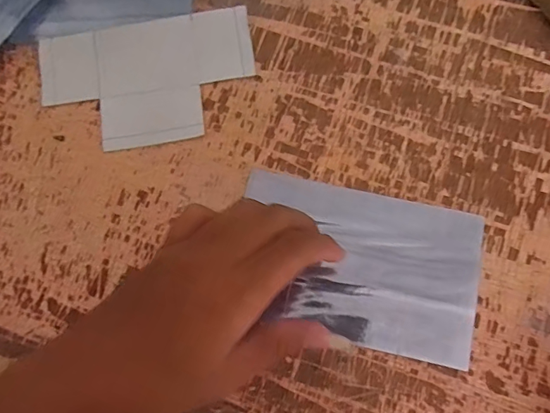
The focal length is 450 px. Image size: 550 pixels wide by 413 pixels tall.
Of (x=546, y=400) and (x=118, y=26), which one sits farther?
(x=118, y=26)

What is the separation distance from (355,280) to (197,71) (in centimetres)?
20.3

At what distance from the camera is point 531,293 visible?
0.302 meters

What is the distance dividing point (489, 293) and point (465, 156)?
10.1 centimetres

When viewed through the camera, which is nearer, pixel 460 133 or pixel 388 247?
pixel 388 247

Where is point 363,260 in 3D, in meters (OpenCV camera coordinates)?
(0.060, 0.036, 0.305)

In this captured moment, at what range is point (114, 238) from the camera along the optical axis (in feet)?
1.088

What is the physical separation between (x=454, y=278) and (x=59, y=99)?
32.6 cm

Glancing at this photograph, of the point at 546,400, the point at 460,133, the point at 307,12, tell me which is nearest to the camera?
the point at 546,400

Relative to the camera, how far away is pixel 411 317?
299mm

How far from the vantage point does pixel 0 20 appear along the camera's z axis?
371mm

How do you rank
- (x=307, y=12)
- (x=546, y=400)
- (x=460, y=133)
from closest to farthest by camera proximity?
(x=546, y=400)
(x=460, y=133)
(x=307, y=12)

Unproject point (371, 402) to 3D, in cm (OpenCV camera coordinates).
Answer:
(6.3, 12.7, 29.2)

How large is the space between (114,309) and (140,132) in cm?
16.1

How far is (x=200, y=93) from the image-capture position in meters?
0.357

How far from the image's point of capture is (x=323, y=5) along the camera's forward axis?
1.236 feet

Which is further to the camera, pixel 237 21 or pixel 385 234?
pixel 237 21

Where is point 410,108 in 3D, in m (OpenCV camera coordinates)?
(0.105, -0.076, 0.346)

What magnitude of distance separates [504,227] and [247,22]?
255 millimetres

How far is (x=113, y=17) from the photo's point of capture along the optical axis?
0.371m

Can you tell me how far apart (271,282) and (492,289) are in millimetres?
170

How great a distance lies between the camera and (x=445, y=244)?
0.304 m

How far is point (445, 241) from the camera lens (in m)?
0.305
